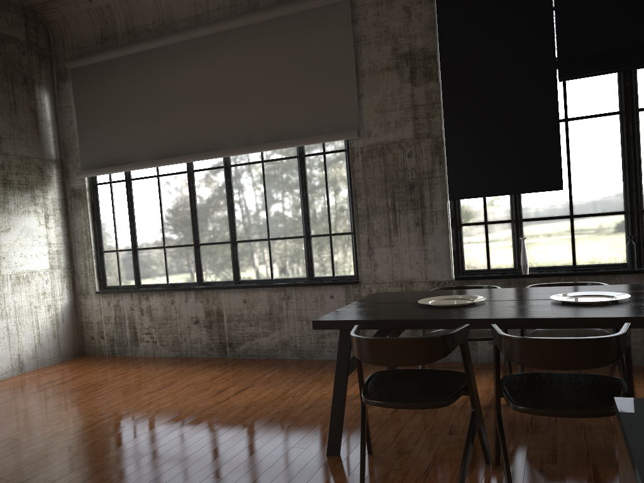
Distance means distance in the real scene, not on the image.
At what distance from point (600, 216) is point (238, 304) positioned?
4562mm

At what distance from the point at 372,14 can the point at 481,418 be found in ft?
16.2

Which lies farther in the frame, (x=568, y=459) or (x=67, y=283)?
(x=67, y=283)

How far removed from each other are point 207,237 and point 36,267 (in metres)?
2.57

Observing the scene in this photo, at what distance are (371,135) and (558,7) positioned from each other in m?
2.37

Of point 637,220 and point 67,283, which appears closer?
point 637,220

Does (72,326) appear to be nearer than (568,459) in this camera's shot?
No

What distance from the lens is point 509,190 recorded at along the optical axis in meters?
6.18

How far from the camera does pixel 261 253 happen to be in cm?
752

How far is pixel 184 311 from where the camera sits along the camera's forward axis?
7955 millimetres

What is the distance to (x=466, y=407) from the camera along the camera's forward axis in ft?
16.2

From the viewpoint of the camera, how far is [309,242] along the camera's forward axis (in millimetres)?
7225

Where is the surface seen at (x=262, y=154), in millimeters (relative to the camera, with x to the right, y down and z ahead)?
(-789, -1395, 7398)

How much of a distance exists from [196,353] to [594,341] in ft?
19.9

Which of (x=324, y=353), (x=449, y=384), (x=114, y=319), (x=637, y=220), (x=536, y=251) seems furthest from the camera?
(x=114, y=319)

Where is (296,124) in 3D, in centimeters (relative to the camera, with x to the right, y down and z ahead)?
(-32, -170, 703)

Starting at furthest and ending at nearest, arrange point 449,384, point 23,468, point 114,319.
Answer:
1. point 114,319
2. point 23,468
3. point 449,384

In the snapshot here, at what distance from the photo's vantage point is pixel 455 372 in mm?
3836

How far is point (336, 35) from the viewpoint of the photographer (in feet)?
22.1

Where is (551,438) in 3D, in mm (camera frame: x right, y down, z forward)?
(1686, 1314, 4088)

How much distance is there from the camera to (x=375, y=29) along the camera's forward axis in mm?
6596

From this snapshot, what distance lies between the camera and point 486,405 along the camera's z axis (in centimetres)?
492

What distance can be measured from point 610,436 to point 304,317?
398 centimetres
